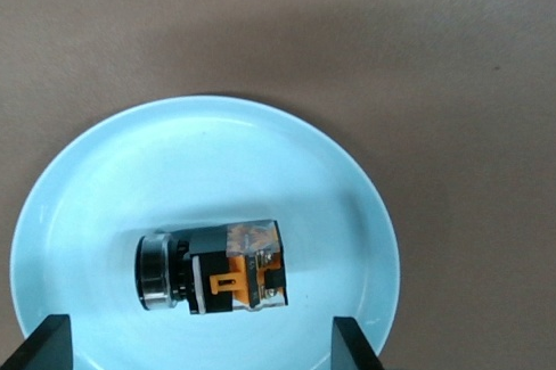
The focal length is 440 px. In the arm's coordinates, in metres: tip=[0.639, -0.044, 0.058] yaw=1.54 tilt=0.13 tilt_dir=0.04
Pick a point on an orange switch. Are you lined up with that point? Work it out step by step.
Orange switch: at (215, 268)
Going straight down, the gripper lands at: (204, 304)
Offset right in the picture ≈ 0.006 m
Offset up in the picture ≈ 0.016 m
Picture right, in the arm's axes = (cos(yaw), sin(yaw)) = (cos(1.54), sin(1.54)) = (0.031, 1.000)
Picture up, in the arm's axes = (-sin(yaw), cos(yaw)) = (-1.000, 0.031)
Move = offset right * picture right + offset up * picture up = 0.006 * (0.031, 1.000) + 0.016 * (-1.000, 0.031) = (-0.016, 0.006) m
Goal = tip + move = (0.639, -0.044) + (-0.016, 0.006) = (0.623, -0.038) m
Distance to move = sqrt((-0.016)^2 + 0.006^2) = 0.017 m
Lined up (within 0.02 m)? 0.017 < 0.02, so yes
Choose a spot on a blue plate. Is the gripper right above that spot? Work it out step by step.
Blue plate: at (89, 191)
Going straight down, the gripper lands at: (204, 304)
Offset right in the picture ≈ -0.054 m
Offset up in the picture ≈ 0.043 m
Picture right, in the arm's axes = (cos(yaw), sin(yaw)) = (cos(1.54), sin(1.54)) = (0.031, 1.000)
Picture up, in the arm's axes = (-sin(yaw), cos(yaw)) = (-1.000, 0.031)
Move = offset right * picture right + offset up * picture up = -0.054 * (0.031, 1.000) + 0.043 * (-1.000, 0.031) = (-0.045, -0.053) m
Goal = tip + move = (0.639, -0.044) + (-0.045, -0.053) = (0.594, -0.097) m
Distance to move = sqrt((-0.045)^2 + (-0.053)^2) = 0.070 m
Lined up (within 0.02 m)? 0.070 >= 0.02, so no
